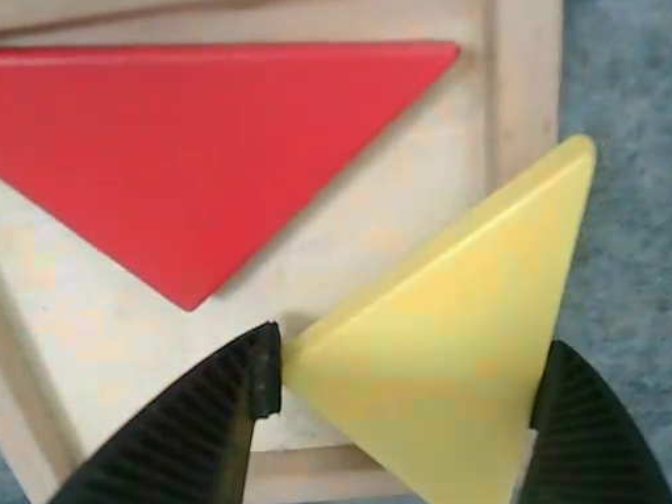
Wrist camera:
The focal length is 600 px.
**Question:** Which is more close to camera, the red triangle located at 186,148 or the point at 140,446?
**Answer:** the point at 140,446

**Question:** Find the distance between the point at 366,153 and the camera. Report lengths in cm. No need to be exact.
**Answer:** 12 cm

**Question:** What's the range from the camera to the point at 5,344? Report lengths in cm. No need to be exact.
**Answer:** 14 cm

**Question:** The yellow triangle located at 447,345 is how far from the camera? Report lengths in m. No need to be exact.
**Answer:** 0.11 m

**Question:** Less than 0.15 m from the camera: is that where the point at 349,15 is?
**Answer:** yes

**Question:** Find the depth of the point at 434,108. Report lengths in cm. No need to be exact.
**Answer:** 12 cm

